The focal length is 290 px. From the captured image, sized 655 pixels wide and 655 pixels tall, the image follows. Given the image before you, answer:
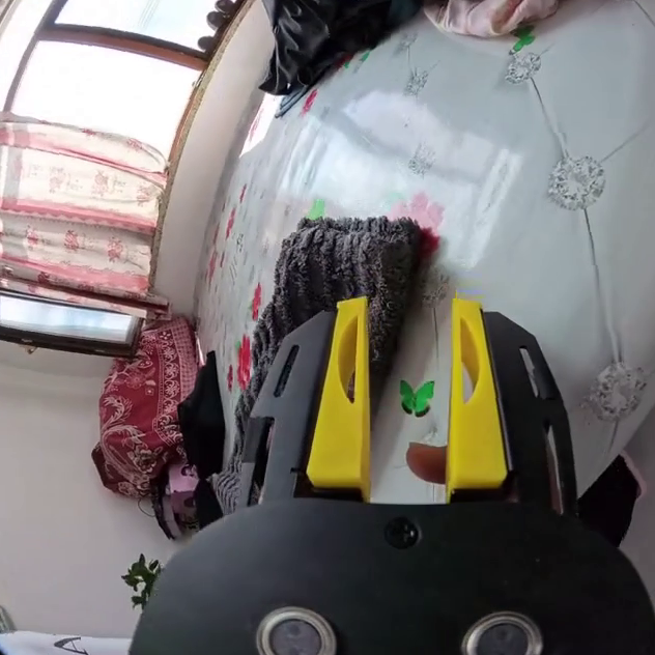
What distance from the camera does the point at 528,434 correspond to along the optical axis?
5.8 centimetres

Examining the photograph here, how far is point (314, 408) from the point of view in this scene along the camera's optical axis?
8.0 cm

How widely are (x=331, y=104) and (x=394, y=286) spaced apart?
1.311ft

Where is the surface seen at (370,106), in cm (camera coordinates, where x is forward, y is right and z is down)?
(28.5, 3.9, -26.4)

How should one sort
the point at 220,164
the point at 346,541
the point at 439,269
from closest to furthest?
the point at 346,541 → the point at 439,269 → the point at 220,164

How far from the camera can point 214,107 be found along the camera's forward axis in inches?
47.85

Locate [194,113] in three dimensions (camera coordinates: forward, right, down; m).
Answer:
(1.193, -0.745, -1.050)

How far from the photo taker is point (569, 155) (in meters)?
0.100

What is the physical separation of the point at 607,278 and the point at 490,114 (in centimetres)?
14.0

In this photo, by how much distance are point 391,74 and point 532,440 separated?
381mm

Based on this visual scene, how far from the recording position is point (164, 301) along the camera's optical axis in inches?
64.40

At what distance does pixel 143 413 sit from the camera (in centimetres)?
122.2

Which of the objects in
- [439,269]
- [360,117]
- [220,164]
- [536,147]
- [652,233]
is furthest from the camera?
[220,164]

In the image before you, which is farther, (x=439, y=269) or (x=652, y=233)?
(x=439, y=269)

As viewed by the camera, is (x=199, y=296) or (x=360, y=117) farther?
(x=199, y=296)

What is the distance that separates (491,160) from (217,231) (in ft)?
4.855

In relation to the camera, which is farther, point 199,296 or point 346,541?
point 199,296

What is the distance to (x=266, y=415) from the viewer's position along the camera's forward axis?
81 millimetres

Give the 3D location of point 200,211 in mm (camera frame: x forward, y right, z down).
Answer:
(1525, -743, -628)

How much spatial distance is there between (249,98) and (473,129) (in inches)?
63.37

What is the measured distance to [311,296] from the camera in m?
0.227

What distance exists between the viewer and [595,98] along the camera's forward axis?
3.16 inches

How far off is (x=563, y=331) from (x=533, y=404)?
7.3cm
